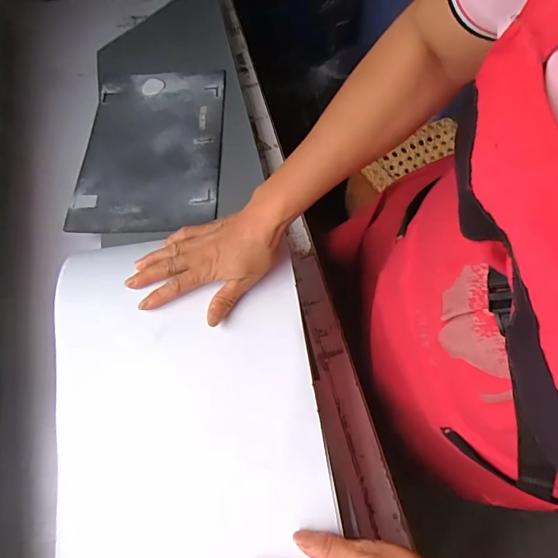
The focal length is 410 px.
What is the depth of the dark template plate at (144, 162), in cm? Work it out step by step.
Opposite edges: (144, 74), (144, 233)
Actual span ≈ 26.7 cm
Span in the image = 233 − 74 = 159 px
Depth = focal length × actual span / span in the image = 410 × 26.7 / 159 = 68.8 cm
